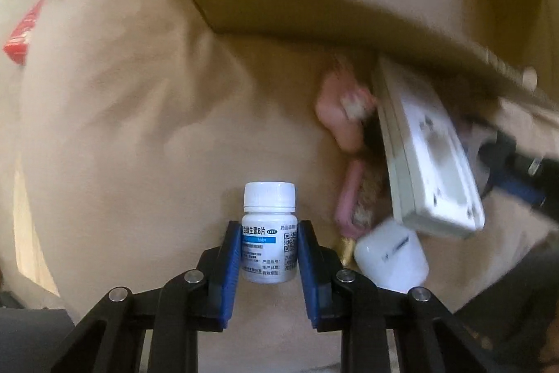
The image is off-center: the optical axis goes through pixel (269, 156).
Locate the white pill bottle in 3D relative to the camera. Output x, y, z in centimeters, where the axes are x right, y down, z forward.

(0.1, 1.9, 11.0)

